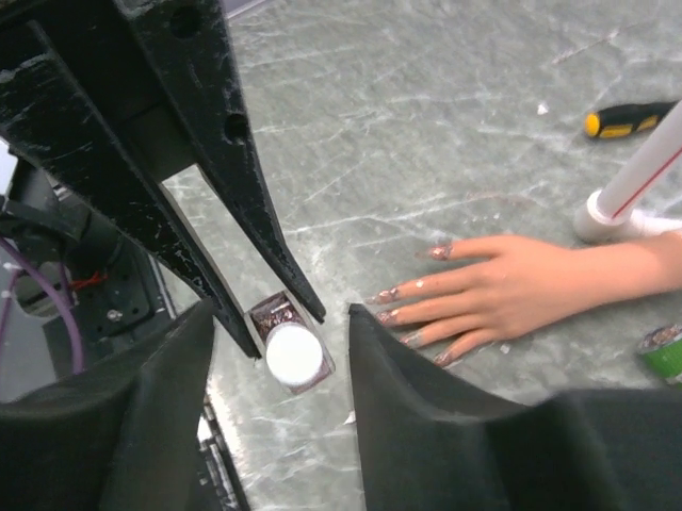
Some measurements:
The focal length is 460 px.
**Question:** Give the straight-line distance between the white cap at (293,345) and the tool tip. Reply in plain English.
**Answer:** Measured at the fingertips, my distance to the white cap at (293,345) is 23 mm.

